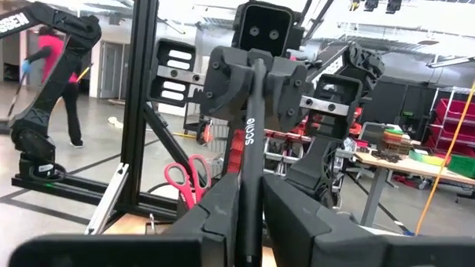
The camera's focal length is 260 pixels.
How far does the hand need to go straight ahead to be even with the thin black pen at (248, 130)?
0.8 inches
